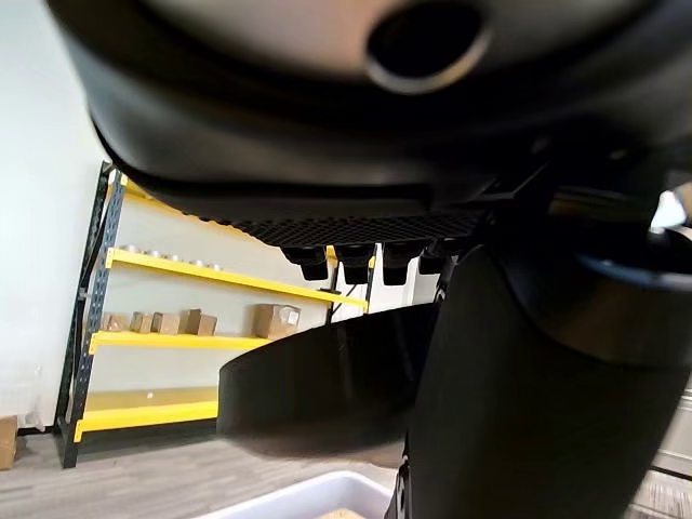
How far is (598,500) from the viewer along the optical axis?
0.06 metres

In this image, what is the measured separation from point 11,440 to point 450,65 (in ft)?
5.84

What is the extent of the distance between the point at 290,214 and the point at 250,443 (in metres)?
0.11

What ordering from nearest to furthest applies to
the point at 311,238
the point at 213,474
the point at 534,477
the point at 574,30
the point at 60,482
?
1. the point at 574,30
2. the point at 534,477
3. the point at 311,238
4. the point at 60,482
5. the point at 213,474

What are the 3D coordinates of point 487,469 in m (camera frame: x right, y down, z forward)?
(0.026, 0.038, 0.065)

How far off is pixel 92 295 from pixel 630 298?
5.957 feet

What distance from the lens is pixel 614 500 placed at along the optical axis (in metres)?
0.06

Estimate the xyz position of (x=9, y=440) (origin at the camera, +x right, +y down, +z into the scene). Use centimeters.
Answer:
(-124.7, 58.6, 113.4)

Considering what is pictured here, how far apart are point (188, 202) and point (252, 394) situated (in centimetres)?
9.1

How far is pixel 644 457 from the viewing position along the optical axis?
6.2cm

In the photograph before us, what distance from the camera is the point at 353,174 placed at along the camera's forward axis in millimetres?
61

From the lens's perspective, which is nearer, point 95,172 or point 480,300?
point 480,300

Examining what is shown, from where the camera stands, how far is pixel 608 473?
0.06m

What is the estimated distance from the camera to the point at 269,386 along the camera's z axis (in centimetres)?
12.7

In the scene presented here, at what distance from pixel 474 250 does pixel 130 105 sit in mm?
64

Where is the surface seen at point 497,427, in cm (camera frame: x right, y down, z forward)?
(2.7, 2.8, 6.1)

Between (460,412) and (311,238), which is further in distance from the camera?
(311,238)

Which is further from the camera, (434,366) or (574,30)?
(434,366)

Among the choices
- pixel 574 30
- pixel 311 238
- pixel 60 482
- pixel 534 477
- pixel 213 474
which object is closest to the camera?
pixel 574 30

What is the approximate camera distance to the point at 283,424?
0.12 m

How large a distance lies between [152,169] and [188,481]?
1.56 meters

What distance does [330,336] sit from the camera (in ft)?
0.41

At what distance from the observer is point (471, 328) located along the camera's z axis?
2.58 inches
